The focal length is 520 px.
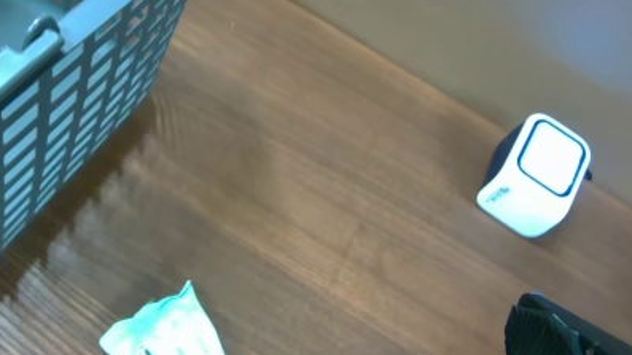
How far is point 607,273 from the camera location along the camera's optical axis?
69.8cm

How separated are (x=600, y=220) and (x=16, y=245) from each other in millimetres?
719

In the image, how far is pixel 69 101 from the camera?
0.290 meters

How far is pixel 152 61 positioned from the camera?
0.416 metres

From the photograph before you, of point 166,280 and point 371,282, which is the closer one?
point 166,280

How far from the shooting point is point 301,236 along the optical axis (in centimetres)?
54.0

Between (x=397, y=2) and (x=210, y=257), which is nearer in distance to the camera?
(x=210, y=257)

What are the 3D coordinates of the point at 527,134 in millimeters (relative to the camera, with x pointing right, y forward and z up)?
(252, 655, 53)

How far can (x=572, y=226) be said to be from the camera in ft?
2.366

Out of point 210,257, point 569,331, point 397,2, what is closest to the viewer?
point 569,331

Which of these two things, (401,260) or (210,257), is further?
(401,260)

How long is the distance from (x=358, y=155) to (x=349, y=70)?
0.468ft

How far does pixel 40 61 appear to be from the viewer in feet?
0.646

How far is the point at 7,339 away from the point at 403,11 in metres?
0.592

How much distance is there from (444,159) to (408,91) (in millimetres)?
113

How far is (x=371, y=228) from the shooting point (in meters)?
0.582

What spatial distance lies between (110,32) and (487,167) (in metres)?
0.558

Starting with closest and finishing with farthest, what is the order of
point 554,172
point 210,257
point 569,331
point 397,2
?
point 569,331
point 210,257
point 554,172
point 397,2

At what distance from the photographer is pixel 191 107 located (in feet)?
1.865

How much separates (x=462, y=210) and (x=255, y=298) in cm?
29.7

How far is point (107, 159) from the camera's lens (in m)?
0.490

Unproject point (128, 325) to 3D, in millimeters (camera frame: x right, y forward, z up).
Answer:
(-151, 407, -119)

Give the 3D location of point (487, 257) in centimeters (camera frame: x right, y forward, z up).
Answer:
(19.5, 63.0, -9.0)
